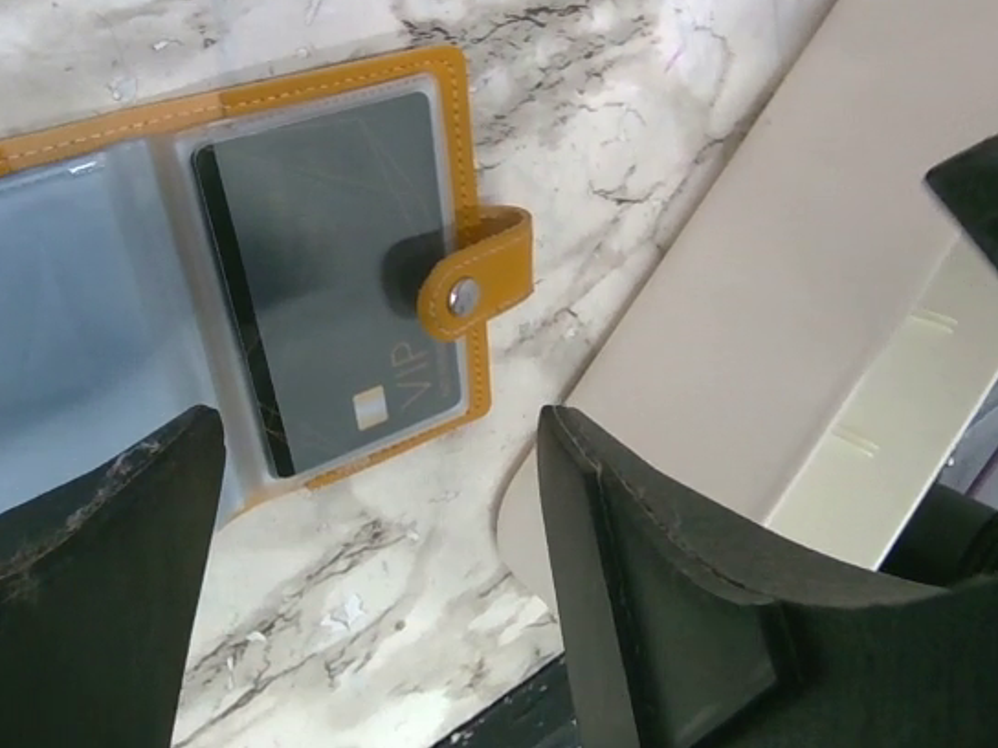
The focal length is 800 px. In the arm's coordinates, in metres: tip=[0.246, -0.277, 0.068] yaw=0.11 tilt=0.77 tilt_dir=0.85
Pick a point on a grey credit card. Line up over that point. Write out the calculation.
Grey credit card: pixel (320, 186)
Going straight down, the gripper lands at: (277, 345)
Gap right in the picture: about 0.012 m
Gap up in the picture: about 0.036 m
Picture right, in the arm's axes = (cos(yaw), sin(yaw)) = (cos(0.11), sin(0.11)) = (0.994, 0.110)
Picture up, in the arm's axes = (-sin(yaw), cos(yaw)) = (-0.110, 0.994)
Move = gap right * picture right + gap up * picture up = 0.012 * (0.994, 0.110) + 0.036 * (-0.110, 0.994) = (0.008, 0.037) m
Target = tip + move = (0.246, -0.277) + (0.008, 0.037) = (0.254, -0.240) m
Distance to move = sqrt(0.008^2 + 0.037^2) = 0.038 m
Lined up already (within 0.02 m)? 0.038 >= 0.02, so no
